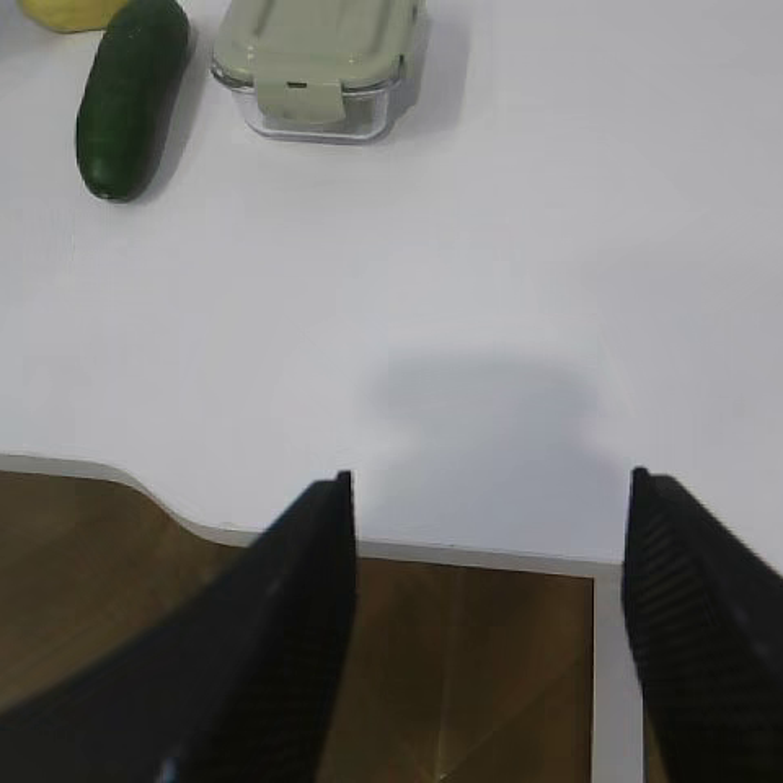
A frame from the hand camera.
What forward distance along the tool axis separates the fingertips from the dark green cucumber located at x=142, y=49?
The dark green cucumber located at x=142, y=49: 39.4 cm.
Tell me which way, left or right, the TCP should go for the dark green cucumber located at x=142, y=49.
Left.
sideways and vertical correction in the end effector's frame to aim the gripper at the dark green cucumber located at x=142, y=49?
The gripper should go 18.8 cm left and 4.5 cm up.
